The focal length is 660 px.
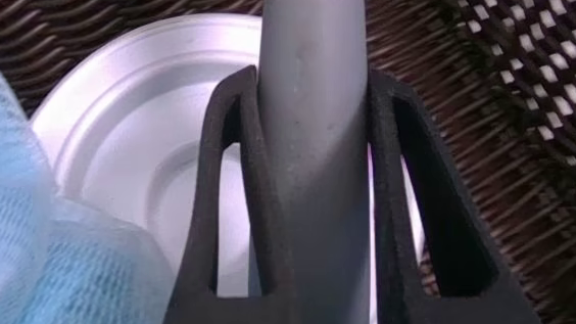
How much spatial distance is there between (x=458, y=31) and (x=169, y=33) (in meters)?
0.10

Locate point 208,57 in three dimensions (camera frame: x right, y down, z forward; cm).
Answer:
(-2.2, -2.9, 17.9)

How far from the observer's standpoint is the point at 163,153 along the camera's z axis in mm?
179

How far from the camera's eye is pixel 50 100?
0.566 feet

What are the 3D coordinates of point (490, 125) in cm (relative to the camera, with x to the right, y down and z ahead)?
(6.4, -1.2, 21.3)

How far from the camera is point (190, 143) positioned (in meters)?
0.18

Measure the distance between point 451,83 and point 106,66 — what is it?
111mm

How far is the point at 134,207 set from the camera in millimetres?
175

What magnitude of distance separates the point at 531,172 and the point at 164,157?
4.45 inches

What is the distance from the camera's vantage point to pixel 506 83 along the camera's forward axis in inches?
8.42

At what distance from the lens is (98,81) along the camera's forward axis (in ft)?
0.57

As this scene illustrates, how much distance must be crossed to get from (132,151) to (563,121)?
0.419 ft

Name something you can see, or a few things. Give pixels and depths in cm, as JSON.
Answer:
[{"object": "peeler", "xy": [312, 51], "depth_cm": 11.1}]

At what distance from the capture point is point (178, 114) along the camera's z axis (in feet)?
0.59

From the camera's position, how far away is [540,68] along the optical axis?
203mm
